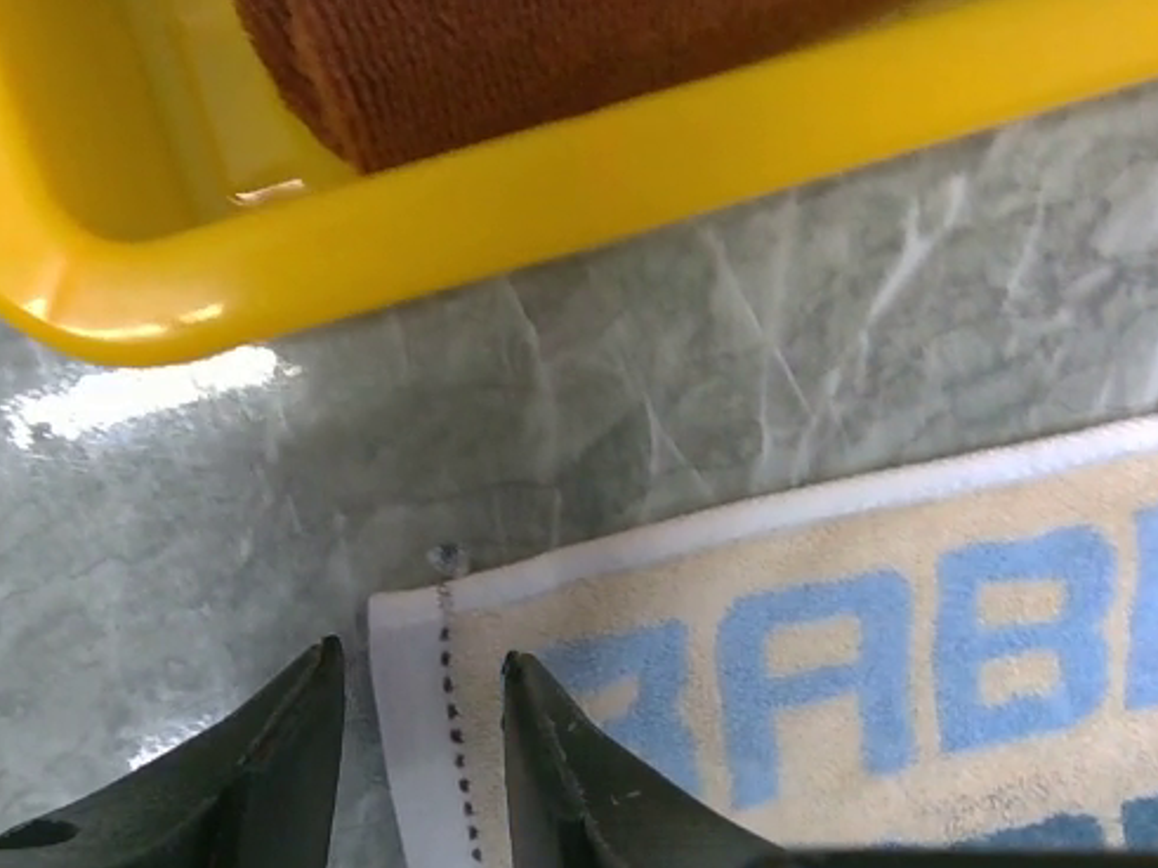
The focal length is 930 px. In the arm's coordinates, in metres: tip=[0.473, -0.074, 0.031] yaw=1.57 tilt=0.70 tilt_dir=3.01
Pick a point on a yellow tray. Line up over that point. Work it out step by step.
Yellow tray: pixel (119, 182)
Going straight down, the gripper lands at: (417, 643)
Gap right in the image ≈ -0.036 m
Gap up in the image ≈ 0.067 m
Image right, in the arm's axes = (cos(yaw), sin(yaw)) = (cos(1.57), sin(1.57)) = (0.001, 1.000)
Image up, in the arm's axes = (-sin(yaw), cos(yaw)) = (-1.000, 0.001)
Move = gap right * image right + gap up * image up = -0.036 * (0.001, 1.000) + 0.067 * (-1.000, 0.001) = (-0.067, -0.036) m
Goal = tip + move = (0.473, -0.074) + (-0.067, -0.036) = (0.406, -0.110) m
Length of the move = sqrt((-0.067)^2 + (-0.036)^2) = 0.076 m
Lined up already (within 0.02 m)? 0.076 >= 0.02, so no
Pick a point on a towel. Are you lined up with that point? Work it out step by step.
Towel: pixel (402, 76)
Going straight down, the gripper lands at: (417, 643)
Gap right in the image ≈ -0.005 m
Gap up in the image ≈ 0.076 m
Image right, in the arm's axes = (cos(yaw), sin(yaw)) = (cos(1.57), sin(1.57)) = (0.001, 1.000)
Image up, in the arm's axes = (-sin(yaw), cos(yaw)) = (-1.000, 0.001)
Move = gap right * image right + gap up * image up = -0.005 * (0.001, 1.000) + 0.076 * (-1.000, 0.001) = (-0.076, -0.005) m
Goal = tip + move = (0.473, -0.074) + (-0.076, -0.005) = (0.397, -0.079) m
Length of the move = sqrt((-0.076)^2 + (-0.005)^2) = 0.076 m
Lined up (within 0.02 m)? 0.076 >= 0.02, so no
